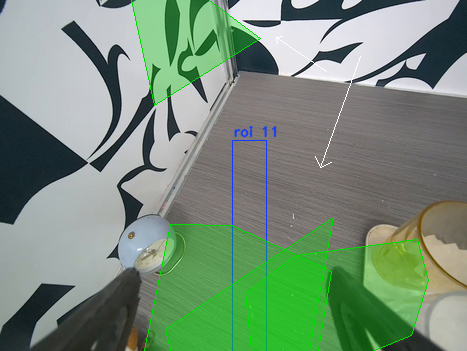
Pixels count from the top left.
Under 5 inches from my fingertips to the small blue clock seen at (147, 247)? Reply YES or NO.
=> NO
